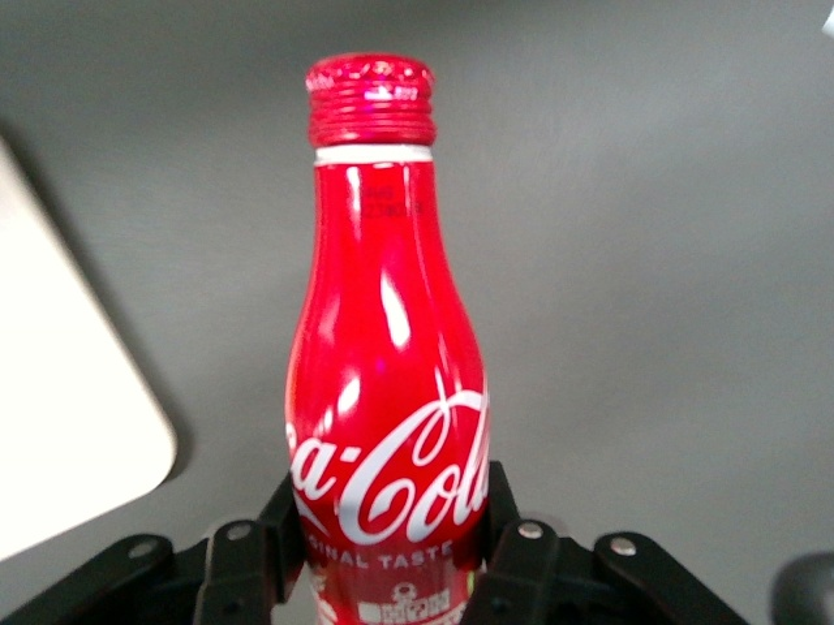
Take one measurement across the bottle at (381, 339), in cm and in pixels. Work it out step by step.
Physical size ~ 4.4 cm
Opposite edges: (295, 339), (474, 339)
Size in pixels = 474 - 295 = 179 px
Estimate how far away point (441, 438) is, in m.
0.11
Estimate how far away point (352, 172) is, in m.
0.11
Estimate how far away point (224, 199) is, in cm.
32.0
